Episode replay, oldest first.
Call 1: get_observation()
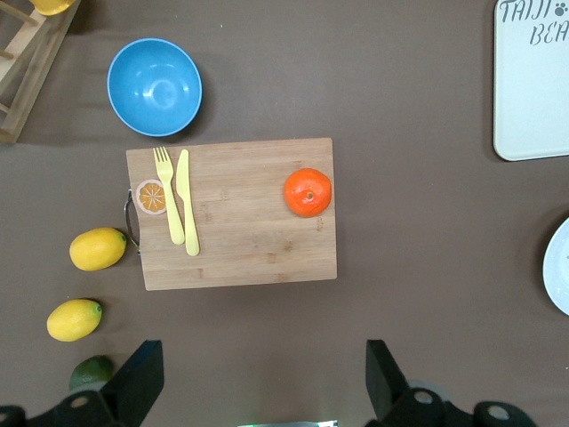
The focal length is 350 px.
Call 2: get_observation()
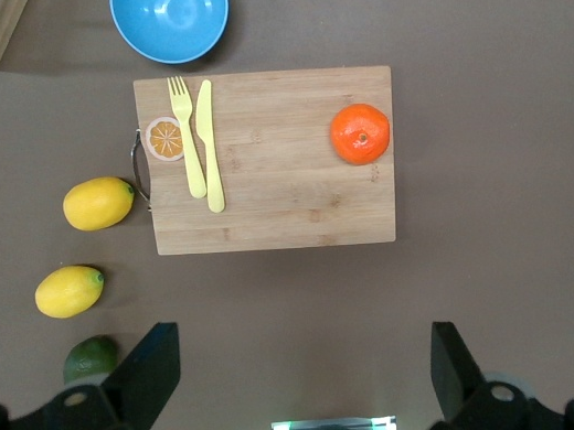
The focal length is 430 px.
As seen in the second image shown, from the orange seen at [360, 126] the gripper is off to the left.
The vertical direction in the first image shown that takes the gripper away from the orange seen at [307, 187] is down.
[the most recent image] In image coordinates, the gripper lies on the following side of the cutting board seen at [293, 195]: right.
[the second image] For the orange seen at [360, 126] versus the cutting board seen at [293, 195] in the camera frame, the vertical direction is up.
